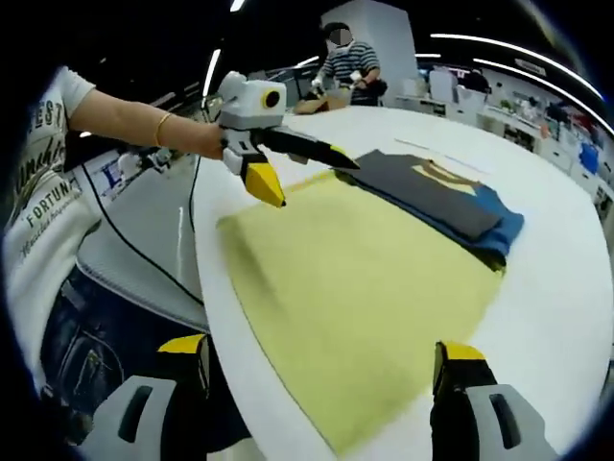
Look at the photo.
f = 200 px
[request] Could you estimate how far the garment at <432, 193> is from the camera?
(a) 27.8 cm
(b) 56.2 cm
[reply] a
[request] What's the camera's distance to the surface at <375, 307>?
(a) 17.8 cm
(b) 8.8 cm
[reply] a
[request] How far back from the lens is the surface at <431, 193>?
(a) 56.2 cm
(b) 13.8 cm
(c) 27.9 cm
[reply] c
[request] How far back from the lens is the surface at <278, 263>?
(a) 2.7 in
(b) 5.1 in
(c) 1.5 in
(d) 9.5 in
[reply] d
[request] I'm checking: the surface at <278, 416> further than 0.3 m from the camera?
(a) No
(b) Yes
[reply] a
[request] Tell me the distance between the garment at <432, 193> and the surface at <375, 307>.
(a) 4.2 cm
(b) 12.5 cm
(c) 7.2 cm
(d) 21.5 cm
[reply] d
